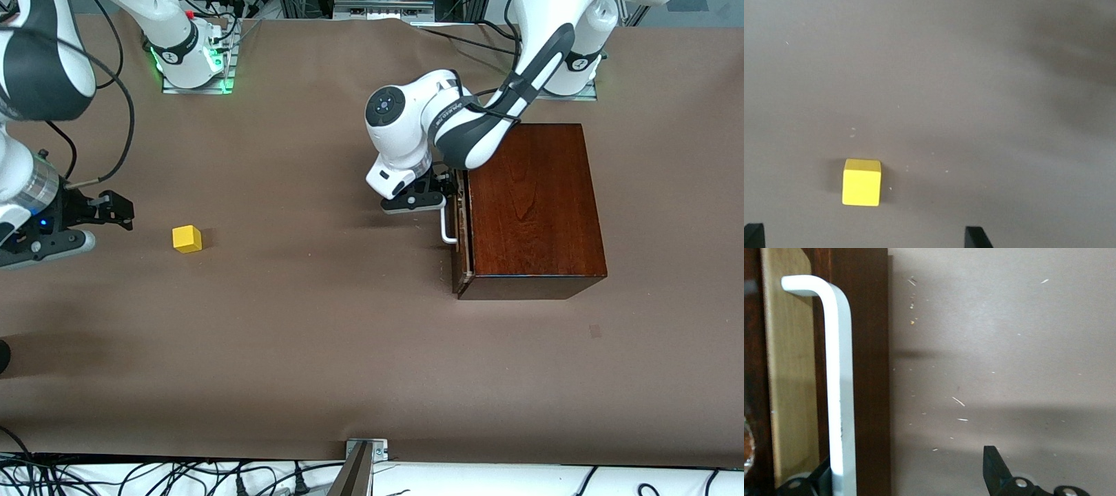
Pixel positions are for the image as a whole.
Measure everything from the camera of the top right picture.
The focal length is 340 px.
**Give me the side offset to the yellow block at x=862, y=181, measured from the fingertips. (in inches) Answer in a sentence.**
The side-to-side move that centers the gripper on the yellow block at x=862, y=181 is 1 in left.

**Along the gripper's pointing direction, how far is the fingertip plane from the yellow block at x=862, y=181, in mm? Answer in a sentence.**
Looking down the gripper's axis, the fingertips are behind the yellow block at x=862, y=181 by 287 mm.

